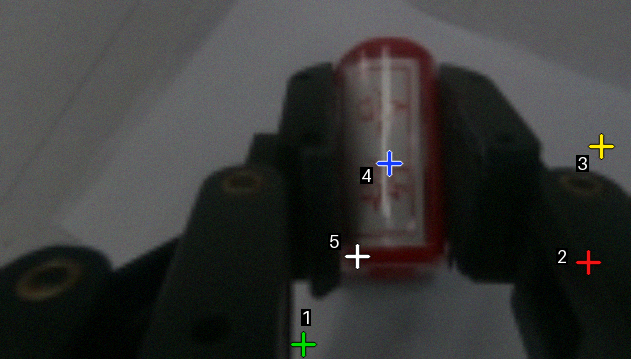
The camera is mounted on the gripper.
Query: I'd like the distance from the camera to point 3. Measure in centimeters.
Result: 13 cm
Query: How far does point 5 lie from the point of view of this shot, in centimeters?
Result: 10 cm
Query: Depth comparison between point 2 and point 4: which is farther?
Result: point 4
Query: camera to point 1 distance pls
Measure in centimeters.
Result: 12 cm
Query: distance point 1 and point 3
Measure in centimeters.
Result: 9 cm
